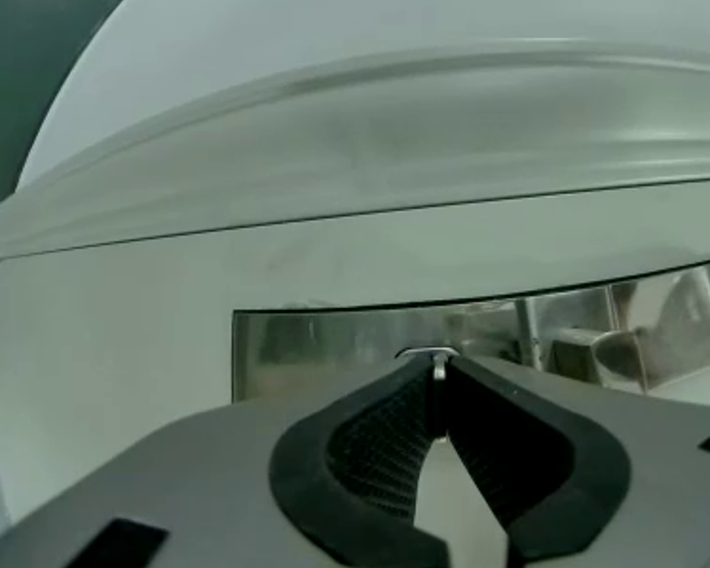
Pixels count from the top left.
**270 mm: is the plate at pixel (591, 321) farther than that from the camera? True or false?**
false

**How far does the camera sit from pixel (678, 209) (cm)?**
approx. 10.5 cm

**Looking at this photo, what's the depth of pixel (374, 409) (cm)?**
approx. 7.8 cm

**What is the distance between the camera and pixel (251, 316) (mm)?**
approx. 186 mm

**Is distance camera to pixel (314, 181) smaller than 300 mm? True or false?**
true

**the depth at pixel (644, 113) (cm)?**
approx. 10.3 cm

